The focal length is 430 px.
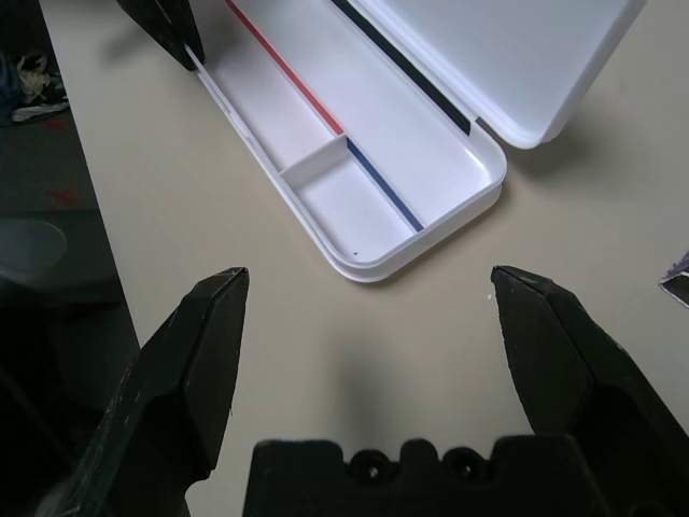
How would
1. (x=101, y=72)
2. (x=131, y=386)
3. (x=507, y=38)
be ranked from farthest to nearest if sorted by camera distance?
(x=101, y=72)
(x=507, y=38)
(x=131, y=386)

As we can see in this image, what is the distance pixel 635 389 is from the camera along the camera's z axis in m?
0.071

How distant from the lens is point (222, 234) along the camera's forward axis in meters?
0.199

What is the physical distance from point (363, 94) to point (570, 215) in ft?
0.361

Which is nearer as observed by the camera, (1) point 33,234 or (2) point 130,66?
(2) point 130,66

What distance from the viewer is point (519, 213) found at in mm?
180

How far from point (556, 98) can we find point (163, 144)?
0.604ft

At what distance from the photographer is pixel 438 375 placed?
16.3cm

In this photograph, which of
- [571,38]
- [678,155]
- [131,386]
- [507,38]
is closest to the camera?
[131,386]

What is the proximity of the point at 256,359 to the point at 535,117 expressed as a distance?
143 millimetres

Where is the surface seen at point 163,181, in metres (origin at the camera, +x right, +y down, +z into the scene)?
(-0.088, -0.038, 0.215)

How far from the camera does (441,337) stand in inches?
6.60

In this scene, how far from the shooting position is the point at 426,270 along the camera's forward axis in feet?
0.584

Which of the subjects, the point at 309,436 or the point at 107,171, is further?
the point at 107,171

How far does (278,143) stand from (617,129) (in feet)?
0.507

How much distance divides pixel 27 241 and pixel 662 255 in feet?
1.391

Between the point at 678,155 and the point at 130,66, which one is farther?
the point at 130,66

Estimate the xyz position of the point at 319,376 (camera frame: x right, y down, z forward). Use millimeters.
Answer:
(-7, 48, 170)

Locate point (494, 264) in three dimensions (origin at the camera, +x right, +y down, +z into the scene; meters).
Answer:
(0.065, 0.003, 0.174)

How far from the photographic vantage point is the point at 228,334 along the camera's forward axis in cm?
10.5

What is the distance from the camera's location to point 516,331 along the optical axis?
105 millimetres

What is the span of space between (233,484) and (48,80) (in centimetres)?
154.6

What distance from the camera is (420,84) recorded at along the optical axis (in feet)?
0.663
